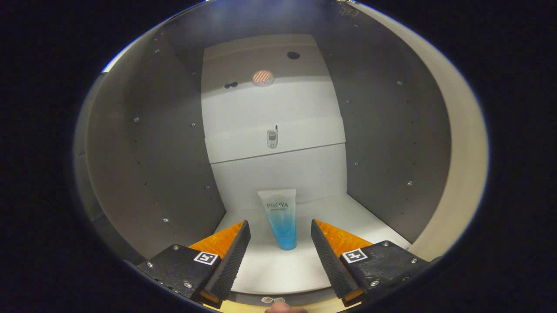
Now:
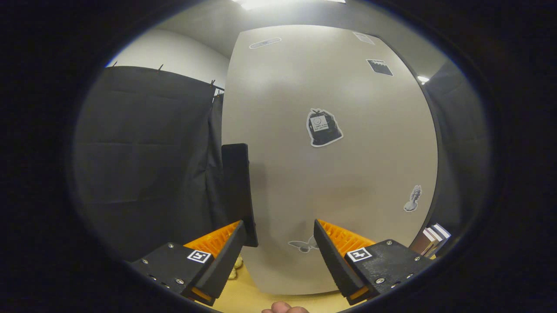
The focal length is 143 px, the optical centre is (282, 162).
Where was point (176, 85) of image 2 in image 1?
out of view
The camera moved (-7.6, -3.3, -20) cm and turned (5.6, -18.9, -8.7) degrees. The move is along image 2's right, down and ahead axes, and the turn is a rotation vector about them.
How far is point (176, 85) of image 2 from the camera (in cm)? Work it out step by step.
Same point in image 1: out of view, so can't triangulate
Depth by eye ~ 72.3 cm
